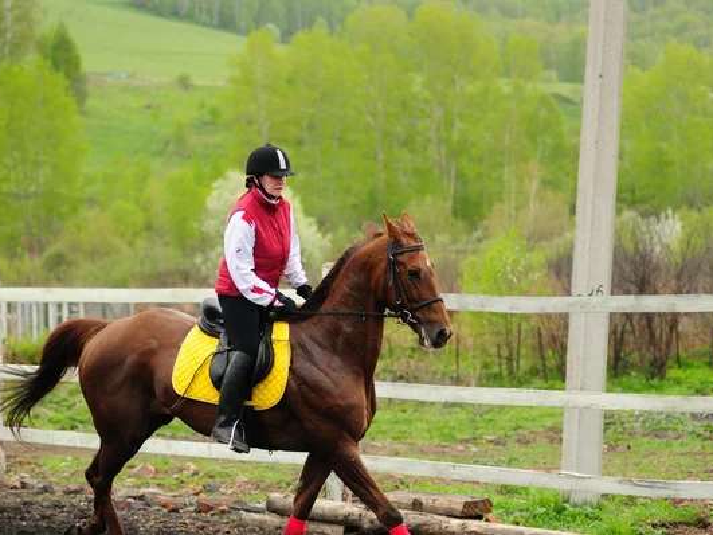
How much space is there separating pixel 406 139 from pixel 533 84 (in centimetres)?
942

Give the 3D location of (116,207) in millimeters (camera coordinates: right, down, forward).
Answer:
(-13512, -3359, 54633)

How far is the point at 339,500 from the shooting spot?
7448 millimetres

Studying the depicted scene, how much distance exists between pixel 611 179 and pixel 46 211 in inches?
2006

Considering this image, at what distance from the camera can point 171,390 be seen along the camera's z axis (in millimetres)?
6428

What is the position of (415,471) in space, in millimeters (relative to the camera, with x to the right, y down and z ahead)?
(439, 1513, 7271)

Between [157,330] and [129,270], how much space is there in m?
33.2

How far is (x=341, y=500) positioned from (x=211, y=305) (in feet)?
6.76

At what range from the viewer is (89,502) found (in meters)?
8.33

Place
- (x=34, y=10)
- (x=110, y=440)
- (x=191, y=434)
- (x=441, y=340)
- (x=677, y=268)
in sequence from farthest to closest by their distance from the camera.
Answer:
(x=34, y=10) > (x=677, y=268) > (x=191, y=434) > (x=110, y=440) > (x=441, y=340)

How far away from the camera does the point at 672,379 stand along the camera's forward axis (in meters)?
15.7

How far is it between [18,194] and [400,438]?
45.8 metres

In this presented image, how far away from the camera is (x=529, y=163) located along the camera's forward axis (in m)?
55.9

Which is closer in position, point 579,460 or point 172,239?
point 579,460

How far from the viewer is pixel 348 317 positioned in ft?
19.8

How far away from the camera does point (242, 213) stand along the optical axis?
6031mm

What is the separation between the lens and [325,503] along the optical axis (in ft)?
22.5

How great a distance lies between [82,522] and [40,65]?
1862 inches

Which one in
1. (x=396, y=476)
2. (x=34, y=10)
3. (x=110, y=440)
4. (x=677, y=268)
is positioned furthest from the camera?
(x=34, y=10)

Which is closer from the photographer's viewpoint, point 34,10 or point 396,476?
point 396,476

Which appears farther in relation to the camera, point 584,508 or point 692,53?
point 692,53

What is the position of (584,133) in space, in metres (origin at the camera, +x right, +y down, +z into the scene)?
(1.80, -1.05, 7.74)

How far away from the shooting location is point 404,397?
7.45m
